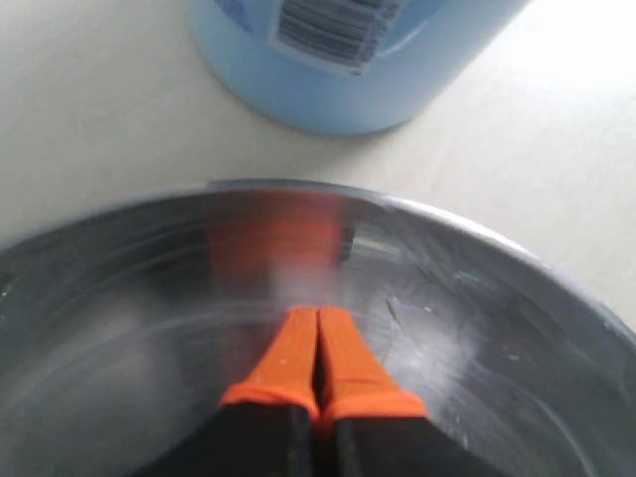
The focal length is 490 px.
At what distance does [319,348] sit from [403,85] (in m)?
0.06

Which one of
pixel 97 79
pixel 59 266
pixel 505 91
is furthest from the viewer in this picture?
pixel 505 91

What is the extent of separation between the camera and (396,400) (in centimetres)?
7.9

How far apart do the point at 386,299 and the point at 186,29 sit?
94 mm

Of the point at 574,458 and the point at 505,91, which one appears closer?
the point at 574,458

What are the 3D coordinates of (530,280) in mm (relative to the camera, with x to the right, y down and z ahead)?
(57, 17, 132)

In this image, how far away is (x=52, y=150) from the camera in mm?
128

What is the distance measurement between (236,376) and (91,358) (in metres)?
0.03

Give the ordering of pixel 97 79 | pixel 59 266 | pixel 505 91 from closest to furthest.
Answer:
1. pixel 59 266
2. pixel 97 79
3. pixel 505 91

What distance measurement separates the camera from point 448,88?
0.15 m

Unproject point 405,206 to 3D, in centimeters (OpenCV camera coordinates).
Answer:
(2.4, -0.3, 12.9)

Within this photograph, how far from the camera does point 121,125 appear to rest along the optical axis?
5.20 inches

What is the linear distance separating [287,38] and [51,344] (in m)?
0.09

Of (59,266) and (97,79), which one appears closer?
(59,266)

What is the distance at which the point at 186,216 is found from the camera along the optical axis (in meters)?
0.12

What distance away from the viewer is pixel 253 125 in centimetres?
13.7

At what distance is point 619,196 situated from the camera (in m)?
0.15

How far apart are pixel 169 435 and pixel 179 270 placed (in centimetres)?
3.9

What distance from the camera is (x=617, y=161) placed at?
0.15 metres

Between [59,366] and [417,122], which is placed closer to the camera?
[59,366]

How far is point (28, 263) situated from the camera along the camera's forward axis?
0.364ft

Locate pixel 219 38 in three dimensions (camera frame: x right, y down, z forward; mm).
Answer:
(-23, -41, 114)

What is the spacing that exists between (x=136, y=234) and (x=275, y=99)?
0.05m
